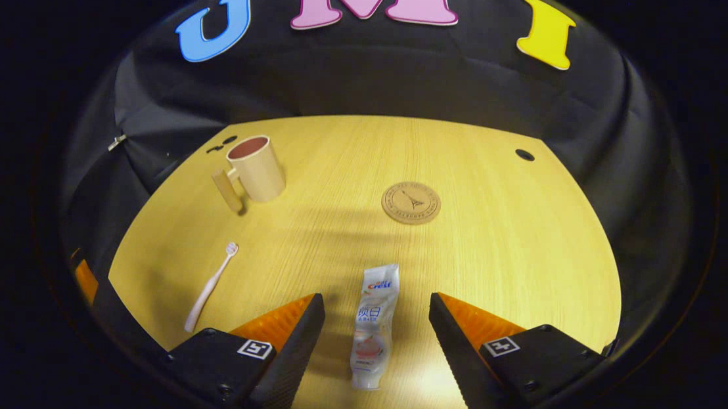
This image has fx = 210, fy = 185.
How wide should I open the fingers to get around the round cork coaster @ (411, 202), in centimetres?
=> Probably around 9.7 centimetres.
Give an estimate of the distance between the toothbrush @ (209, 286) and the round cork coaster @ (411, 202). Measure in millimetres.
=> ~355 millimetres
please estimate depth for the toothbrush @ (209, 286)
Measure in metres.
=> 0.219 metres from the camera.
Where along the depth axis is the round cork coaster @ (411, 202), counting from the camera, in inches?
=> Looks like 13.4 inches.
